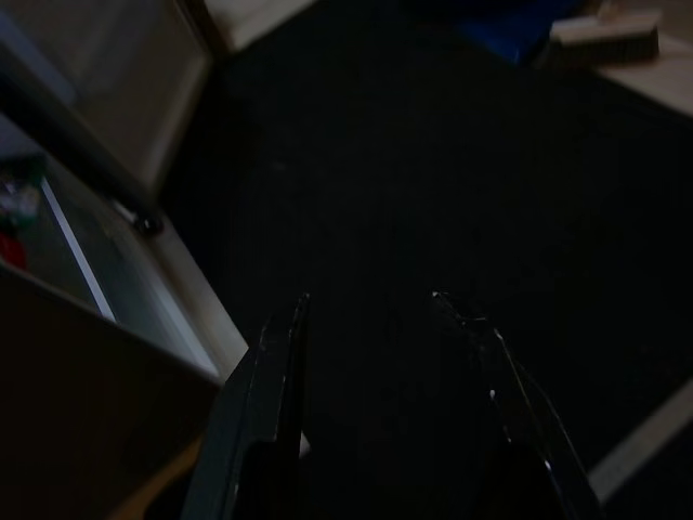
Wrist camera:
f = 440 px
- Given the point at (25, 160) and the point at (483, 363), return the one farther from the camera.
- The point at (25, 160).
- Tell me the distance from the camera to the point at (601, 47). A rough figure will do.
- Approx. 94 centimetres.
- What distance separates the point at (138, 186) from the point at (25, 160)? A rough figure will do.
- Approx. 21 centimetres.
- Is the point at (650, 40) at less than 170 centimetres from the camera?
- Yes.
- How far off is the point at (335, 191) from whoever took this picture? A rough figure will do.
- Approx. 91 centimetres.
